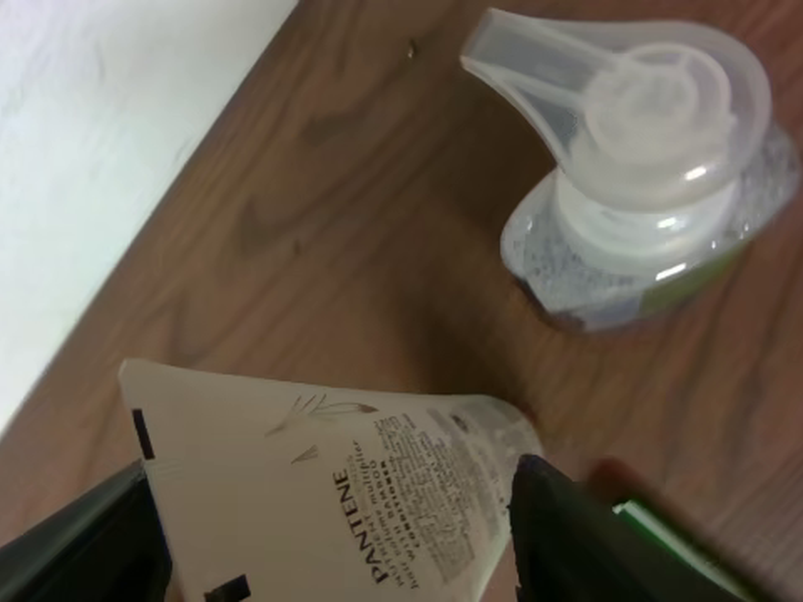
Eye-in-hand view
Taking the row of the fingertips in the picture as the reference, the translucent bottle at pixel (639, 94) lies above it.
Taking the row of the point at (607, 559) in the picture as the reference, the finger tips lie above it.
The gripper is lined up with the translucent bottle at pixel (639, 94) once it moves 5.5 cm right and 6.4 cm up.
